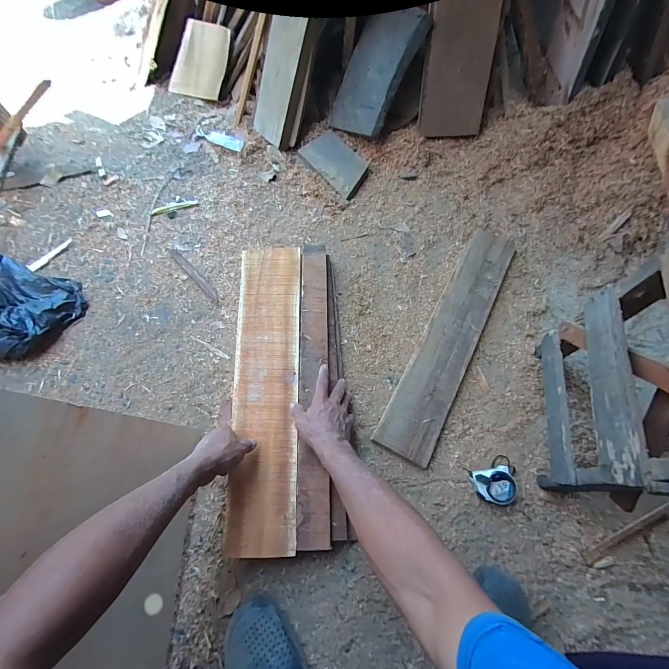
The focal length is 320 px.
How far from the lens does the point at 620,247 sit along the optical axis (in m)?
0.864

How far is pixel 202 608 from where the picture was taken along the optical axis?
528mm

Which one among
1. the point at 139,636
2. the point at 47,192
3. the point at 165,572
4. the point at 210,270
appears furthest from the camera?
the point at 47,192

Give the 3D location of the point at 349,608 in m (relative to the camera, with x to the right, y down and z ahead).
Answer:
(0.025, 0.464, 0.525)

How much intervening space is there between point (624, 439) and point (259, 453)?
55.2 centimetres

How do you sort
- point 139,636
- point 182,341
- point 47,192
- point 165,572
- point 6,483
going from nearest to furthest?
1. point 6,483
2. point 139,636
3. point 165,572
4. point 182,341
5. point 47,192

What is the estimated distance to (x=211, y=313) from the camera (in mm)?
768

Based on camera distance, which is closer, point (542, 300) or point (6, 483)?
point (6, 483)

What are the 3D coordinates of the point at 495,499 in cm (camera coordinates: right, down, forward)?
(30.0, 30.7, 58.5)

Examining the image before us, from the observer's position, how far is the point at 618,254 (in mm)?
864

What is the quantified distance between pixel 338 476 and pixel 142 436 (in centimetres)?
31.0

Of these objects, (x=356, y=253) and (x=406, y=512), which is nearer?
(x=406, y=512)

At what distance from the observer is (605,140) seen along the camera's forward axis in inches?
35.69

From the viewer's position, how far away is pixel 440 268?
84.1 centimetres

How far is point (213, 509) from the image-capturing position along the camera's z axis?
59.4 centimetres

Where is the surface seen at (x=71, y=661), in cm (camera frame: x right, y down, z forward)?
(-32.8, 40.8, 38.3)

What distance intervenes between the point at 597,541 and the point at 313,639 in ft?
1.790

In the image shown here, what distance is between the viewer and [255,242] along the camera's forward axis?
2.824 feet

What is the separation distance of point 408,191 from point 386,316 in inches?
16.97

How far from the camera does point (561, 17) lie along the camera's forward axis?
941 mm

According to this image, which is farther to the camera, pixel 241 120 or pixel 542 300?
pixel 241 120

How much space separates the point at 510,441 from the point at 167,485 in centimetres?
63.3

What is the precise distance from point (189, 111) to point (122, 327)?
83.4cm
